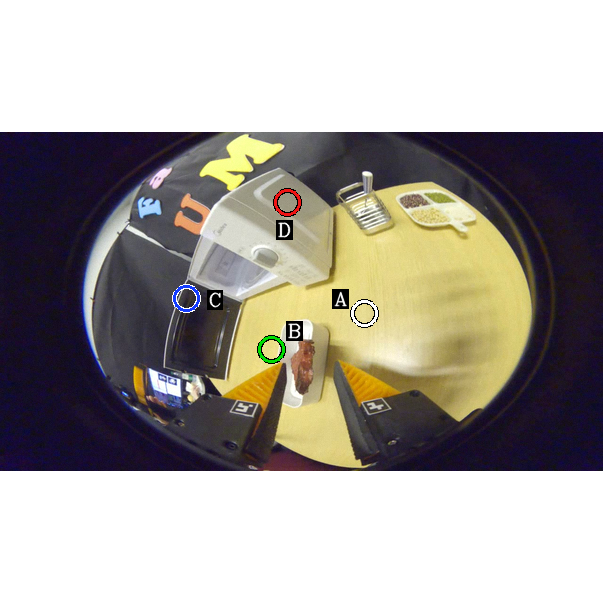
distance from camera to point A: 8.4in.
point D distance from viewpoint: 8.5in.
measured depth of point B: 13.4in.
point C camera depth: 16.3in.
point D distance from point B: 14.2in.
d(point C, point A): 21.2in.
